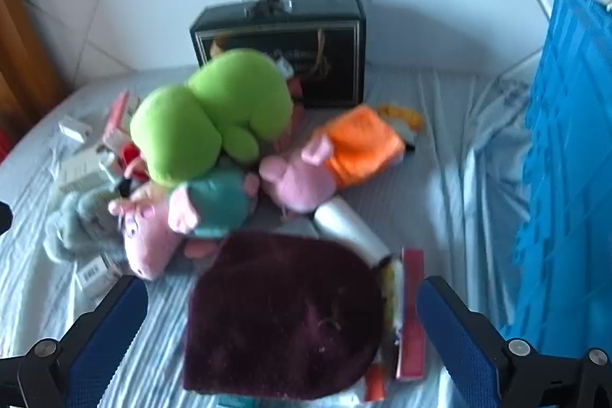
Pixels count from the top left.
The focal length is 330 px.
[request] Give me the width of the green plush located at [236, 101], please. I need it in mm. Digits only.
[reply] 113
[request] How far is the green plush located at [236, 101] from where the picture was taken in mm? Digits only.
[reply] 360
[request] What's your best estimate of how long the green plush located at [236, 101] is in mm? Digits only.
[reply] 188
